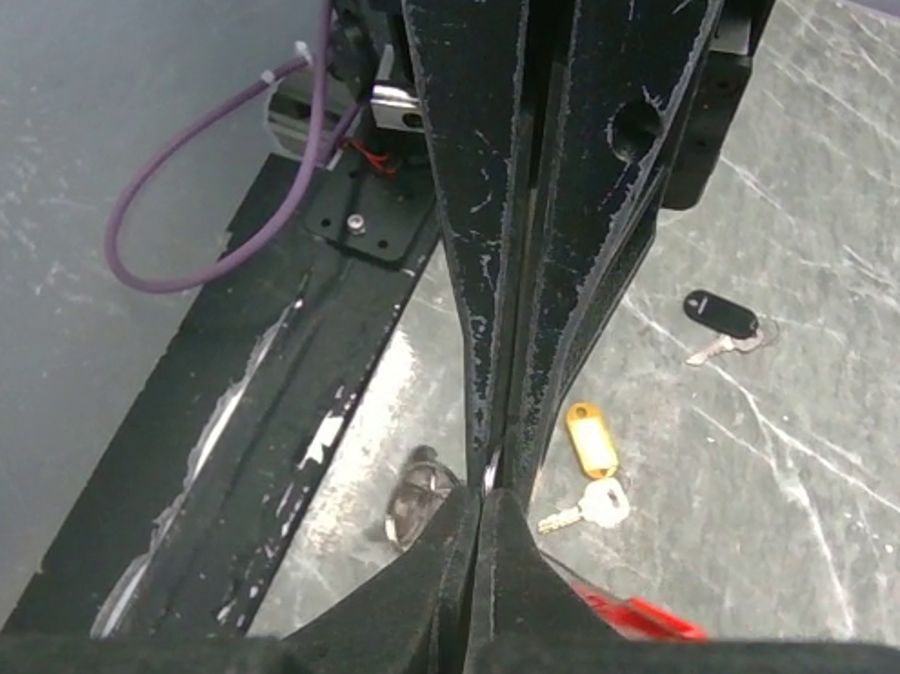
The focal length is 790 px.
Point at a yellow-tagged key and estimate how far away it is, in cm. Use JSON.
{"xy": [586, 420], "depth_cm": 47.4}
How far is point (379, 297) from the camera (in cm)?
49.9
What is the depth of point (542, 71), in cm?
12.1
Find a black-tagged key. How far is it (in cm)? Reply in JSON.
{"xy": [715, 311], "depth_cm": 50.4}
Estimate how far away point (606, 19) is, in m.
0.112
